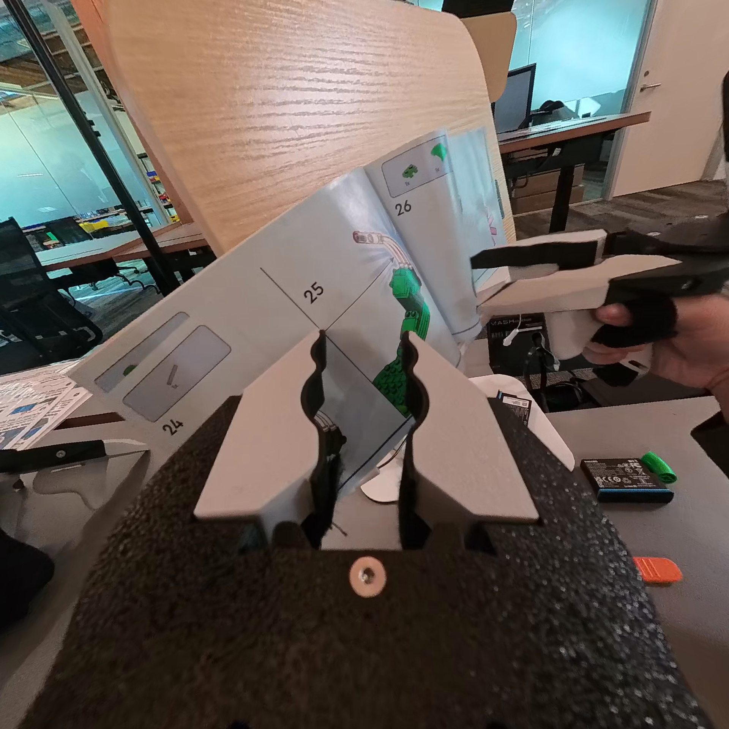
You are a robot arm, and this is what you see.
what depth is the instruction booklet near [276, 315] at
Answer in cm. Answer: 14.3 cm
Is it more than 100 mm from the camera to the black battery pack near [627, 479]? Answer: yes
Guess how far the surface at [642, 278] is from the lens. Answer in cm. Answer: 15.5 cm
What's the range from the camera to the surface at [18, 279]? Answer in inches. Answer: 55.9 in
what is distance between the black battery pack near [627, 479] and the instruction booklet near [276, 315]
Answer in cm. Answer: 33.9 cm
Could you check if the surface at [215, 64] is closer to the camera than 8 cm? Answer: no
